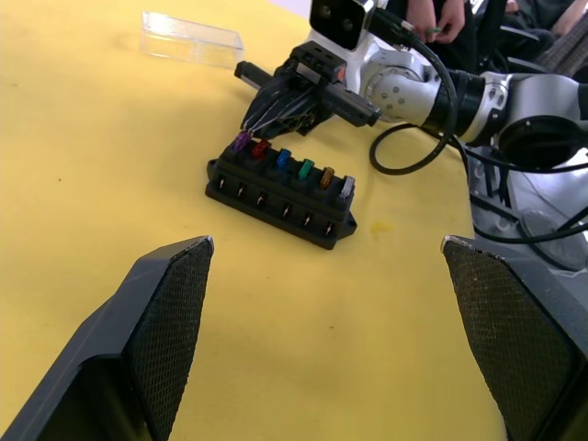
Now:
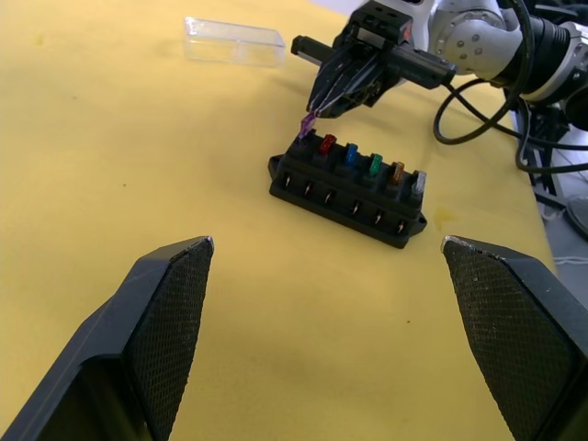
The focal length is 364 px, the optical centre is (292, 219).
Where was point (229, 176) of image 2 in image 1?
[168, 175]
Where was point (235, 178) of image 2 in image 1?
[174, 177]
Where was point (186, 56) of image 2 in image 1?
[141, 52]
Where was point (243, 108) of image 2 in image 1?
[191, 108]
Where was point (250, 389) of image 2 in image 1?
hidden
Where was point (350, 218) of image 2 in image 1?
[281, 219]
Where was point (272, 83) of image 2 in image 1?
[225, 83]
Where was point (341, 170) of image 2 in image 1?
[272, 173]
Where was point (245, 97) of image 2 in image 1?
[196, 97]
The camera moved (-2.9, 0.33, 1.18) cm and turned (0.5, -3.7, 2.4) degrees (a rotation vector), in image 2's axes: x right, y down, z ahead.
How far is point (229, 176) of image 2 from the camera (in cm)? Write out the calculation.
In image 1: (168, 175)
Lens distortion: small
Without the rotation = (168, 175) rotated by (-0.5, 3.7, -2.4) degrees = (192, 184)
Shift in x = 192 - 229 = -37 px
Pixels from centre = 192 - 292 = -100 px
Depth = (focal length · move right - pixels from centre · move ahead) / shift = (364 · (-2.9) - (-100) · 1.18) / (-37) = (-1055.6 - (-118)) / (-37) = -937.6 / (-37) = 25.3 cm
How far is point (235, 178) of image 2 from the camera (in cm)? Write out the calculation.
In image 1: (174, 177)
Lens distortion: small
Without the rotation = (174, 177) rotated by (-0.5, 3.7, -2.4) degrees = (198, 185)
Shift in x = 198 - 235 = -37 px
Pixels from centre = 198 - 292 = -94 px
Depth = (focal length · move right - pixels from centre · move ahead) / shift = (364 · (-2.9) - (-94) · 1.18) / (-37) = (-1055.6 - (-110.92)) / (-37) = -944.68 / (-37) = 25.5 cm
